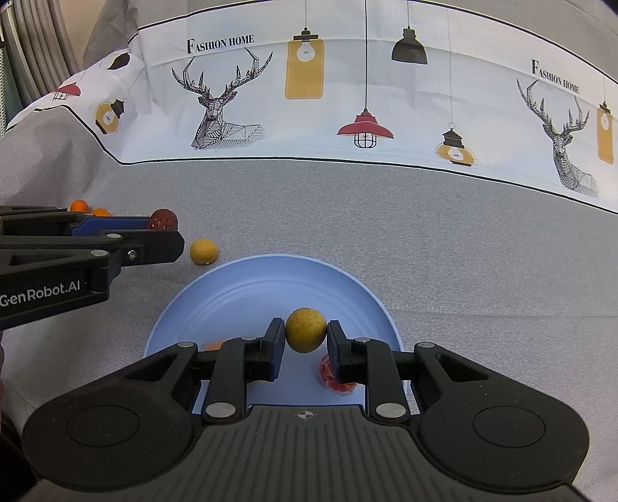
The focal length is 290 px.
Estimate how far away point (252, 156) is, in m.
0.394
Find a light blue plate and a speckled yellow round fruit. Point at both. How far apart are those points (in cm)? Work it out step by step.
Light blue plate: pixel (236, 299), depth ≈ 24.9 cm
Speckled yellow round fruit: pixel (305, 326), depth ≈ 13.5 cm
Gap across the image ≈ 6.0 cm
Depth gap = 24.9 - 13.5 = 11.4 cm
Total distance = sqrt(gap across the image^2 + depth gap^2) = sqrt(6.0^2 + 11.4^2) = 12.9 cm
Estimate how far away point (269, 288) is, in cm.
25.3
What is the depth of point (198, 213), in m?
0.333
